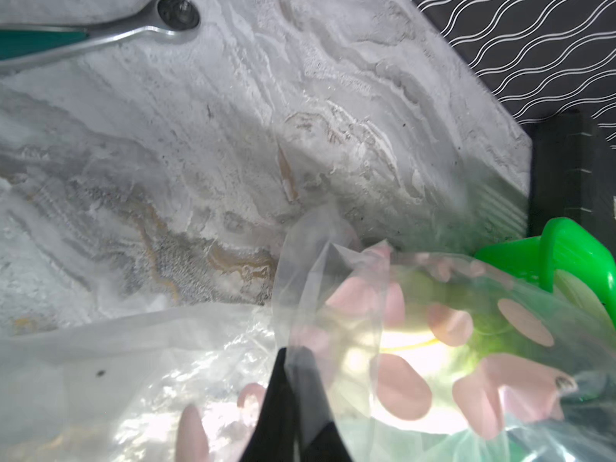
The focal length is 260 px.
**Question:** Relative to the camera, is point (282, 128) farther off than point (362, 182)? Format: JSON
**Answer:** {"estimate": false}

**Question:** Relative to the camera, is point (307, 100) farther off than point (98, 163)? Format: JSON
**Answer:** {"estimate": true}

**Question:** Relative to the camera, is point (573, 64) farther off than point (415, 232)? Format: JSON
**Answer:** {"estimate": true}

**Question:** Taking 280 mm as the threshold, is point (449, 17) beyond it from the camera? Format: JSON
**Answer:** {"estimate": true}

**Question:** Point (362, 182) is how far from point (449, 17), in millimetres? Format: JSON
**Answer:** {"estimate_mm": 322}

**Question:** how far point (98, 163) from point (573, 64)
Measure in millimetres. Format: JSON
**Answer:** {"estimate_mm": 652}

